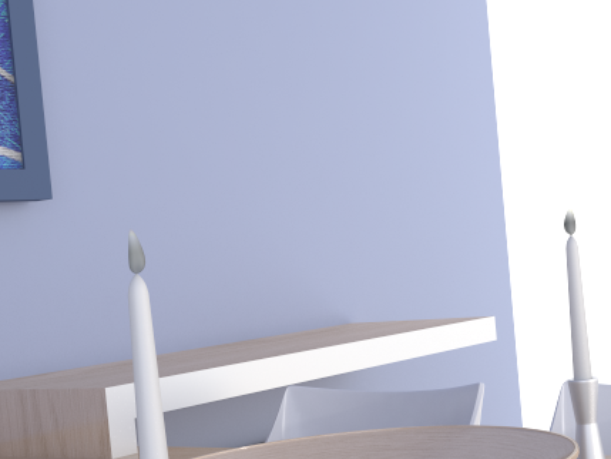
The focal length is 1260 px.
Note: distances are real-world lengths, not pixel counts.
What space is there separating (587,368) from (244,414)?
1619 millimetres

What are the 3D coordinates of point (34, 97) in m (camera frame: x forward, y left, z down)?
(2.63, 0.54, -0.26)

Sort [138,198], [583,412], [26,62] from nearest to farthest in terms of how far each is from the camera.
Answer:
1. [583,412]
2. [26,62]
3. [138,198]

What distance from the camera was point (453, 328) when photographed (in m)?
3.04

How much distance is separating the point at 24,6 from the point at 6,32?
73mm

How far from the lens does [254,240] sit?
3.20m

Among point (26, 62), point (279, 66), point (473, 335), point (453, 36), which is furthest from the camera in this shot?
point (453, 36)

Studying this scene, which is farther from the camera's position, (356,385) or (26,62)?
(356,385)

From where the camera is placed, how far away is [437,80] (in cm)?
392

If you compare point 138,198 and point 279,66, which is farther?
point 279,66

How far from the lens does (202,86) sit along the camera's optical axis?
10.2 ft

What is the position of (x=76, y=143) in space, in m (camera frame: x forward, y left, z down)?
(2.79, 0.49, -0.18)

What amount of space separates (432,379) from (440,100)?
0.87 m

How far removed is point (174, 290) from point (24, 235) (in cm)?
43

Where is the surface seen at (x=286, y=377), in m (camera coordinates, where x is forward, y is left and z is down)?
(2.55, 0.04, 0.30)

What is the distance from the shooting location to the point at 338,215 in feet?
11.4

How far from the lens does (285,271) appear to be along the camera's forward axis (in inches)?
129

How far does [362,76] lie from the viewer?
11.9ft

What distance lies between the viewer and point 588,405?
5.26ft

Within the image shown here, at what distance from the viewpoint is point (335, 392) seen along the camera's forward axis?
2375 mm

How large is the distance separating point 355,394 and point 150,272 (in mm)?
747

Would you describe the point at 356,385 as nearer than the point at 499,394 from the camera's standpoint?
Yes

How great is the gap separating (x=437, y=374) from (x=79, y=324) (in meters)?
1.38
